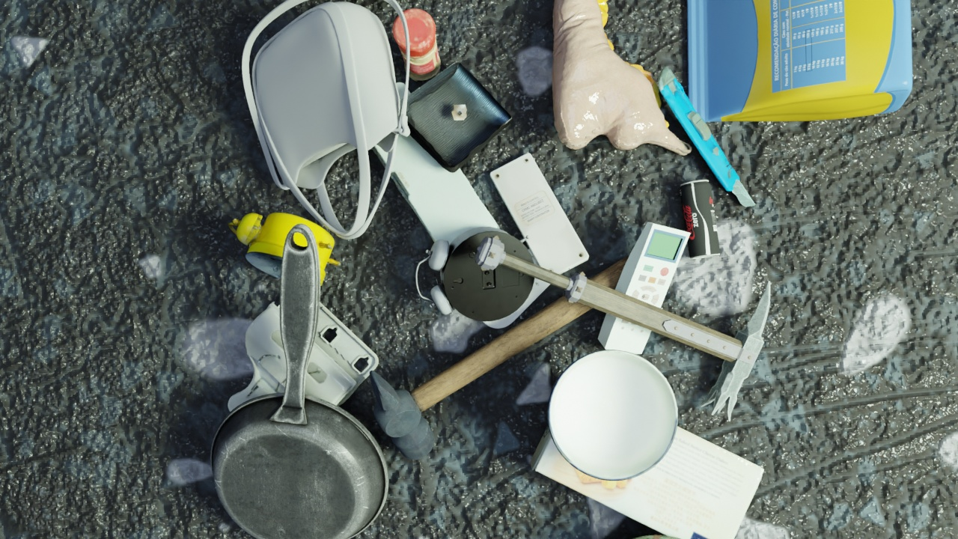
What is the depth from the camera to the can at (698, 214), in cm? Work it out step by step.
Edge pixels: (695, 180), (705, 256)
True span across the view ≈ 8.2 cm
Apparent span = √((705 - 695)² + (256 - 180)²) = 77 px
Focal length ≈ 690 px
Distance = focal length · true span / apparent span = 690 · 8.2 / 77 = 73.5 cm
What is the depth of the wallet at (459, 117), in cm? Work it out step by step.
Edge pixels: (422, 85), (482, 148)
True span across the view ≈ 9.3 cm
Apparent span = √((482 - 422)² + (148 - 85)²) = 87 px
Distance = focal length · true span / apparent span = 690 · 9.3 / 87 = 73.8 cm
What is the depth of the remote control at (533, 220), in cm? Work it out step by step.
Edge pixels: (508, 162), (569, 270)
True span across the view ≈ 13.3 cm
Apparent span = √((569 - 508)² + (270 - 162)²) = 124 px
Distance = focal length · true span / apparent span = 690 · 13.3 / 124 = 74.0 cm
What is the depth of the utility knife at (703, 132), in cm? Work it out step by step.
Edge pixels: (660, 73), (748, 207)
True span across the view ≈ 17.0 cm
Apparent span = √((748 - 660)² + (207 - 73)²) = 160 px
Distance = focal length · true span / apparent span = 690 · 17.0 / 160 = 73.3 cm
